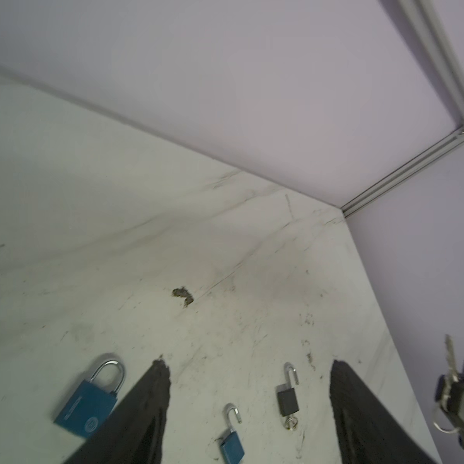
Prompt: After a quarter turn counterclockwise, is the small blue padlock @ (x=231, y=436) below or above the large blue padlock @ (x=87, y=401)? Format: JSON
Response: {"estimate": "above"}

Prompt: Pulled directly away from the camera, would the large blue padlock @ (x=87, y=401) lead the way ahead of the black padlock @ (x=287, y=395)? Format: JSON
Response: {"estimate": "no"}

Prompt: Suppose a calibration error shifted a marker from the large blue padlock @ (x=87, y=401) to the small blue padlock @ (x=231, y=436). In which direction is the shift, left or right? Format: JSON
Response: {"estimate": "right"}

Prompt: If the gripper visits the black padlock @ (x=287, y=395) and then comes home, is the outward part of the trip rightward as seen from the wrist camera? Format: JSON
Response: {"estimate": "yes"}

